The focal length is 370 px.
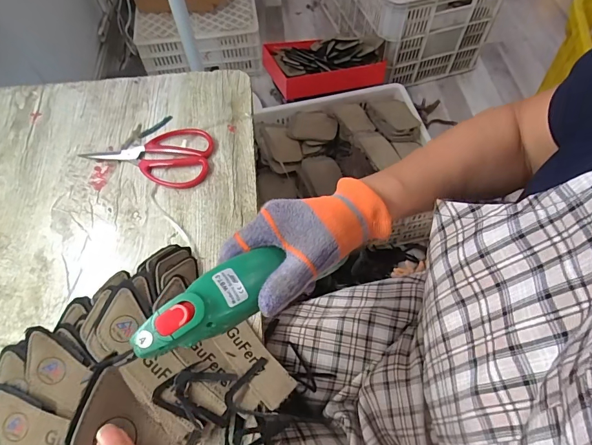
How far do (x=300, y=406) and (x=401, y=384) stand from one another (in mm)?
129

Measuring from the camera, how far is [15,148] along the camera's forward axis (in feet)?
1.846

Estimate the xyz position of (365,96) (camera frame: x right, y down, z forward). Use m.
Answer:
(0.202, -0.366, 1.081)

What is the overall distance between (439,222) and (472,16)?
1195 millimetres

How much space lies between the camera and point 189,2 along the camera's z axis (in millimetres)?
1282

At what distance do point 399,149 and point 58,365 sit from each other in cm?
86.5

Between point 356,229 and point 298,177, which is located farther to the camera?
point 298,177

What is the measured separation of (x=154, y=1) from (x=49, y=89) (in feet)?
2.836

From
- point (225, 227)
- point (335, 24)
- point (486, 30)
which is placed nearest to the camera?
point (225, 227)

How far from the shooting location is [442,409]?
0.899 feet

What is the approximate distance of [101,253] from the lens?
466 millimetres

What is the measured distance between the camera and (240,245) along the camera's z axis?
283 mm

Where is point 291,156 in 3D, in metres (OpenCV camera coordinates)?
(-0.011, -0.177, 1.004)

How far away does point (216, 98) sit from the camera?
590 millimetres

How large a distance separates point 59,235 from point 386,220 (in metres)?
0.418

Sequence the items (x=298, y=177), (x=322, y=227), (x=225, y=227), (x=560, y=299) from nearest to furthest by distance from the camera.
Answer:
(x=560, y=299)
(x=322, y=227)
(x=225, y=227)
(x=298, y=177)

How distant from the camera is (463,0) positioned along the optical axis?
3.695 ft

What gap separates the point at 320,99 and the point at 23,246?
2.661 ft

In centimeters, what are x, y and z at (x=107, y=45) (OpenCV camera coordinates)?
(-75.8, -71.2, 149.5)

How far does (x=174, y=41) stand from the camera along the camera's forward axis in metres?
1.273

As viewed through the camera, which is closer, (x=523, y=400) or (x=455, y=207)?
(x=523, y=400)

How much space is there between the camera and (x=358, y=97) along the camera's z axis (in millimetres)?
1082

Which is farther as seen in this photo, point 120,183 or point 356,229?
point 120,183
